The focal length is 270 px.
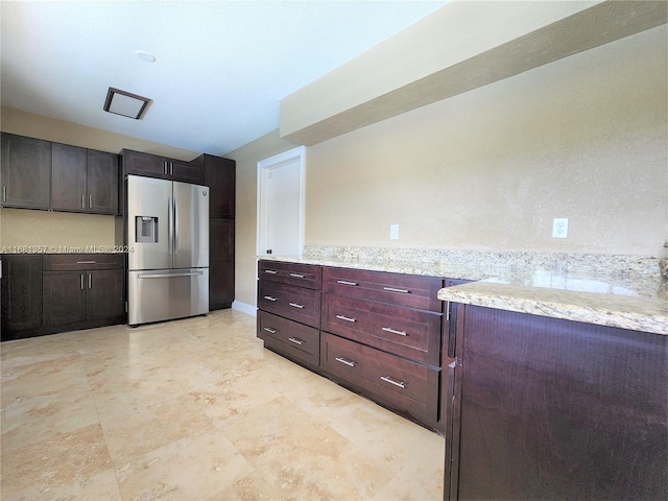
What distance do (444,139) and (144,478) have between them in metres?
2.64

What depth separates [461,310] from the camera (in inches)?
32.0

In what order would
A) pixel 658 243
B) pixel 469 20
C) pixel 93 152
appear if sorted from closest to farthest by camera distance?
pixel 658 243, pixel 469 20, pixel 93 152

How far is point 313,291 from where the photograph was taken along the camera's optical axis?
2.23 metres

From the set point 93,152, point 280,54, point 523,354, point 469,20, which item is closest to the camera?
point 523,354

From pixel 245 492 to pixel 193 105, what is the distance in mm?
3430

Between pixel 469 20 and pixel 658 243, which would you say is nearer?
pixel 658 243

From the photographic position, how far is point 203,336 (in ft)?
10.2

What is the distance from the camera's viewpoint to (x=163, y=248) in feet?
11.7

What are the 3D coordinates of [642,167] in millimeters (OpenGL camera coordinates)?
(1540, 414, -1371)

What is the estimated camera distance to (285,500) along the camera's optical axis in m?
1.15

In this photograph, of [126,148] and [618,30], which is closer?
[618,30]

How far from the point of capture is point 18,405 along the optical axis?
176 cm

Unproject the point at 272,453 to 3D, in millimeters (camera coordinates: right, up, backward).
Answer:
(-313, -1040, -1407)

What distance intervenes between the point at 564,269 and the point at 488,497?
51.5 inches

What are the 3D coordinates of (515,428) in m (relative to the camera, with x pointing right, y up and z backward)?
(0.47, -0.47, -0.72)

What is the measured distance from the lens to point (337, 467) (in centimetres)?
133

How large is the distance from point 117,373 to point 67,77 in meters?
2.69

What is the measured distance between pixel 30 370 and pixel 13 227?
1987 mm

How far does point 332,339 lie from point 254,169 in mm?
2950

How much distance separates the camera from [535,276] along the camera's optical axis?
163 cm

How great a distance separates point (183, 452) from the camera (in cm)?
140

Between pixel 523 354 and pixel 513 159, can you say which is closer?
pixel 523 354
